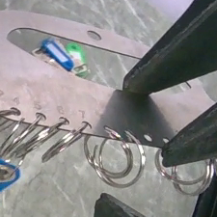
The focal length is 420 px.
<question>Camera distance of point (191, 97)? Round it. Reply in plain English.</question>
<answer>The camera is 23 centimetres from point (191, 97).</answer>
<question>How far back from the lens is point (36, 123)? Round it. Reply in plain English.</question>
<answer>Close to 15 centimetres.</answer>
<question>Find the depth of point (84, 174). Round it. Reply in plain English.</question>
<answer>Roughly 42 centimetres from the viewpoint.</answer>
